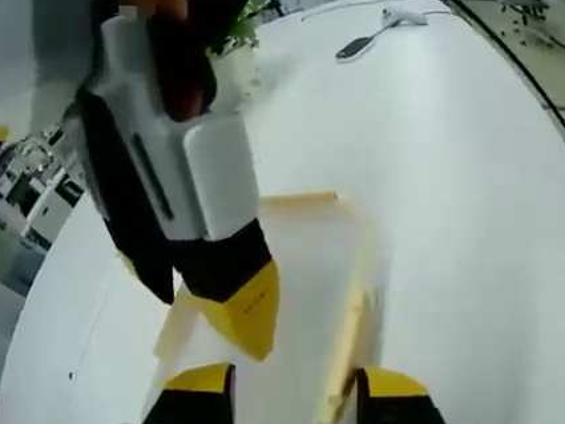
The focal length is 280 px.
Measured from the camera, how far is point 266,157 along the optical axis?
36.1 centimetres

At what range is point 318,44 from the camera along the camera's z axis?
25.37 inches

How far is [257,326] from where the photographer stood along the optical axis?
0.311 ft

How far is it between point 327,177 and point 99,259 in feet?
1.374

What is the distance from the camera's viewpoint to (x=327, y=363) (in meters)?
0.167

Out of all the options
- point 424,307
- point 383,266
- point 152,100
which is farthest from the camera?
point 383,266

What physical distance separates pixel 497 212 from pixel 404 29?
1.848 feet

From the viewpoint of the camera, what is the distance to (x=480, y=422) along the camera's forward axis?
0.096m

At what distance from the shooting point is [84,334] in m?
0.311

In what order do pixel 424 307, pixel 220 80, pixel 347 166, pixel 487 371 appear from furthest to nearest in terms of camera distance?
1. pixel 220 80
2. pixel 347 166
3. pixel 424 307
4. pixel 487 371

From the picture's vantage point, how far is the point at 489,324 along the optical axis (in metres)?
0.131

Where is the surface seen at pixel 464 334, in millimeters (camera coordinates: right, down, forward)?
(115, 75, 137)

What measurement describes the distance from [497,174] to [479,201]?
0.040m

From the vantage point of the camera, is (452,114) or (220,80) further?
(220,80)

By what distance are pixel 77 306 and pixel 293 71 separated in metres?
0.628

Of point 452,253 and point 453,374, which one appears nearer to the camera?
point 453,374

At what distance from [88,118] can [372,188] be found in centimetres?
22.8

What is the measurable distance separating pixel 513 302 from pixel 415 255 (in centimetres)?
8.4

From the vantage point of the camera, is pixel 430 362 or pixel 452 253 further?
pixel 452 253

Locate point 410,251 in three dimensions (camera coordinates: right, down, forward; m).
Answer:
(0.096, 0.029, 0.193)

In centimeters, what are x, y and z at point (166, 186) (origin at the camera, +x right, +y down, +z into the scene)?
(-2.8, -0.7, 6.4)

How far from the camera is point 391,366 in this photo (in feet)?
0.486

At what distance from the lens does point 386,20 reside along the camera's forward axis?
0.543 meters
